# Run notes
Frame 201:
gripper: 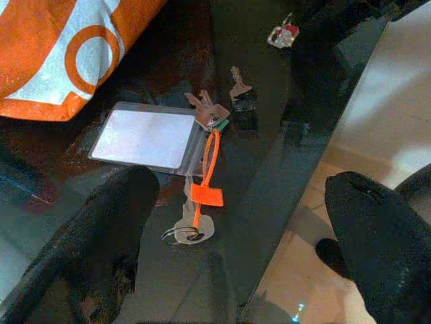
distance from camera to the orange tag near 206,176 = 8.1 inches.
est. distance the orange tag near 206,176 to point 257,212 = 1.8 inches.
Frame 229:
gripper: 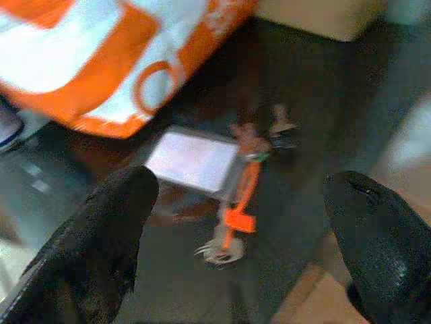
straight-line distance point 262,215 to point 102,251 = 6.9 inches.
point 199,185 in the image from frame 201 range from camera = 7.8 inches.
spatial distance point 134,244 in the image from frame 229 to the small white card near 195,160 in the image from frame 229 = 7.3 inches.
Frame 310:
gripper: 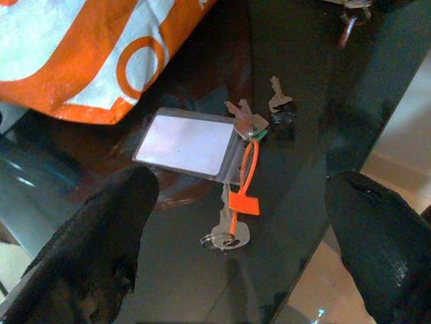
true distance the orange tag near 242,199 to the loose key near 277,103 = 3.8 inches.
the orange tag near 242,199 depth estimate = 8.0 inches.
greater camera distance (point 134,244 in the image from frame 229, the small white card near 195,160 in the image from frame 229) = The small white card near 195,160 in the image from frame 229.
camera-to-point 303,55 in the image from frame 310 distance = 10.6 inches.
